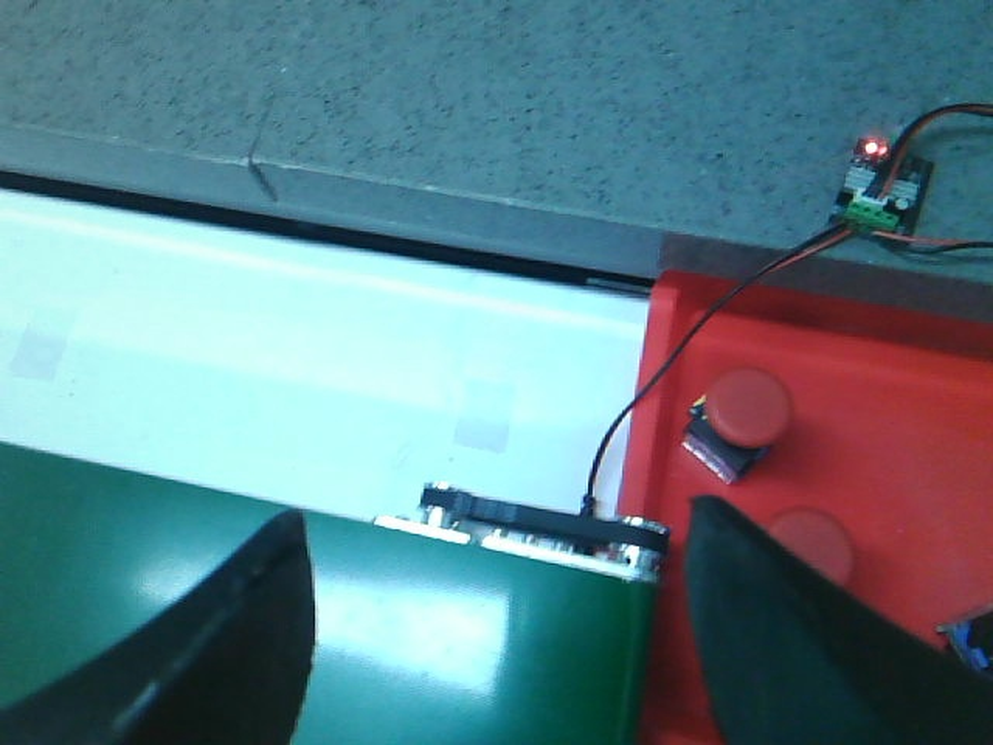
<question>Report the 3D vector pointing from the gripper's fingertips to the red button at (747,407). Axes: x right, y down, z forward. Units: centimeters.</question>
<answer>(11.1, -0.8, 22.6)</answer>
